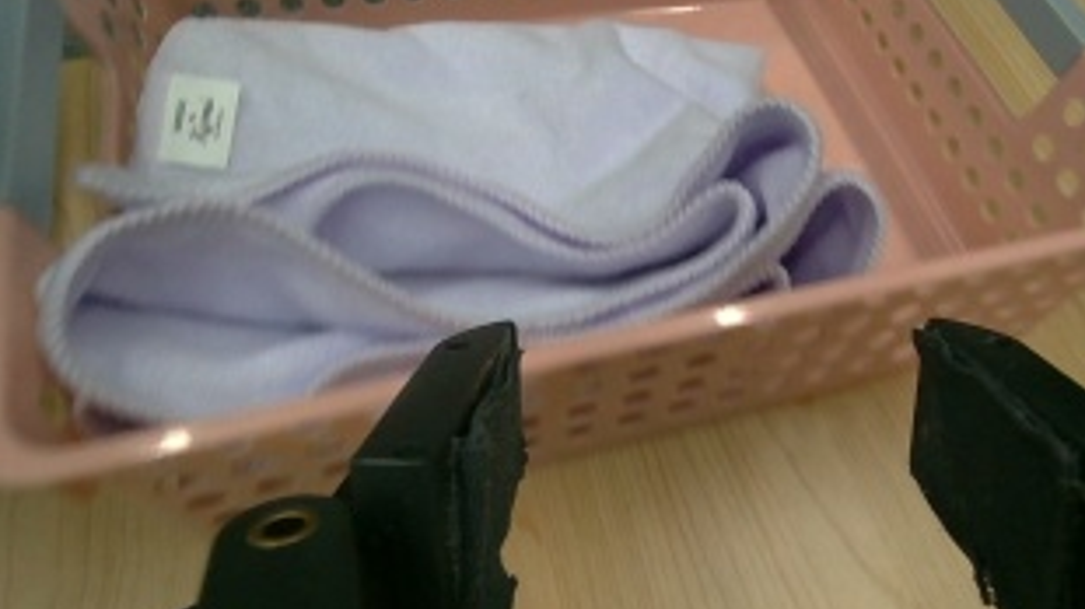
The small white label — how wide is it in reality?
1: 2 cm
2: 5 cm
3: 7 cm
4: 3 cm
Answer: 1
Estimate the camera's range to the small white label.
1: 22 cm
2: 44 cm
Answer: 1
